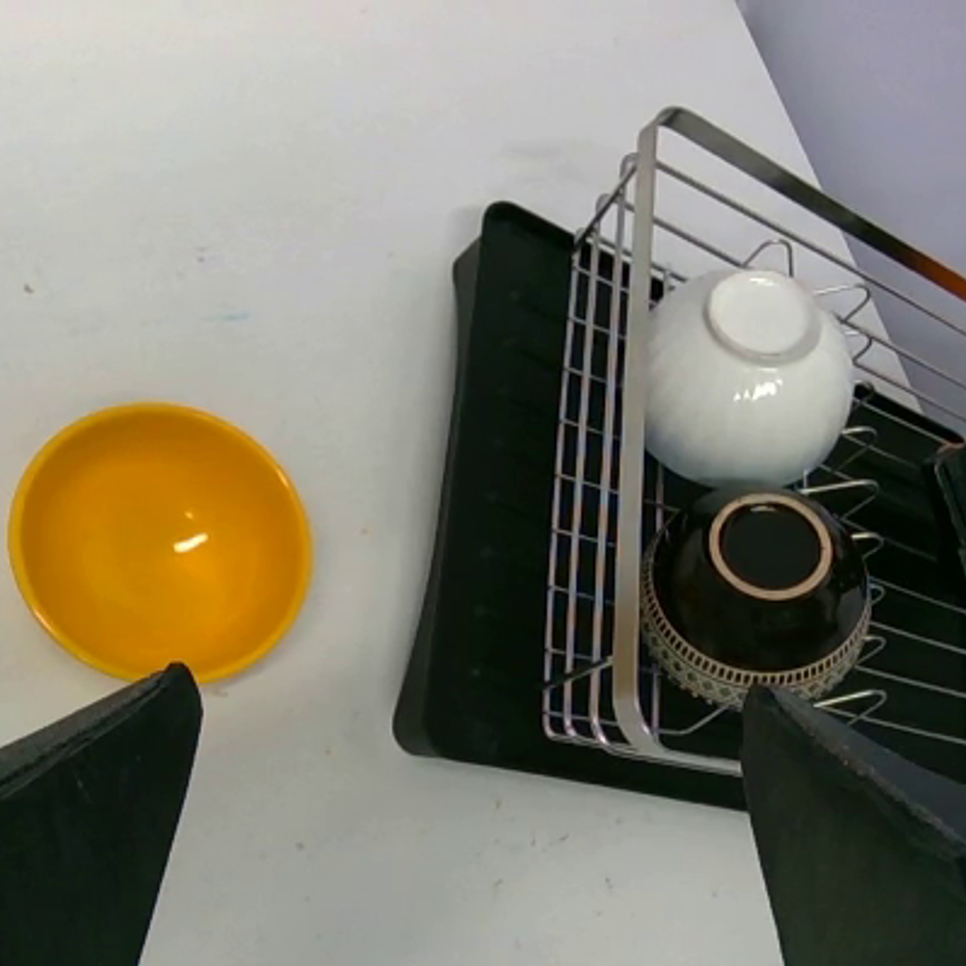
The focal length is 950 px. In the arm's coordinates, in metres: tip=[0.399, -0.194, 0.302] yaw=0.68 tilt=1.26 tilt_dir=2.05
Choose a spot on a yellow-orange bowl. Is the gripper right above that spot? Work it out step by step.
Yellow-orange bowl: at (156, 521)
Where the gripper would land: (122, 821)
Gap right in the image ≈ -0.008 m (measured parallel to the ground, though from here the point appears right of the landing spot)
Gap up in the image ≈ 0.119 m
Image right, in the arm's axes = (cos(yaw), sin(yaw)) = (cos(0.68), sin(0.68)) = (0.778, 0.629)
Image up, in the arm's axes = (-sin(yaw), cos(yaw)) = (-0.629, 0.778)
Move = gap right * image right + gap up * image up = -0.008 * (0.778, 0.629) + 0.119 * (-0.629, 0.778) = (-0.081, 0.088) m
New position = tip + move = (0.399, -0.194) + (-0.081, 0.088) = (0.318, -0.106) m
Distance to move = sqrt((-0.081)^2 + 0.088^2) = 0.120 m
Lined up (within 0.02 m)? 0.120 >= 0.02, so no
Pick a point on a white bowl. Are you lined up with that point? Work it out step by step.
White bowl: at (746, 357)
Where the gripper would land: (122, 821)
Gap right in the image ≈ 0.218 m
Gap up in the image ≈ 0.209 m
Image right, in the arm's axes = (cos(yaw), sin(yaw)) = (cos(0.68), sin(0.68)) = (0.778, 0.629)
Image up, in the arm's axes = (-sin(yaw), cos(yaw)) = (-0.629, 0.778)
Move = gap right * image right + gap up * image up = 0.218 * (0.778, 0.629) + 0.209 * (-0.629, 0.778) = (0.038, 0.300) m
New position = tip + move = (0.399, -0.194) + (0.038, 0.300) = (0.437, 0.106) m
Distance to move = sqrt(0.038^2 + 0.300^2) = 0.302 m
Lined up (within 0.02 m)? 0.302 >= 0.02, so no
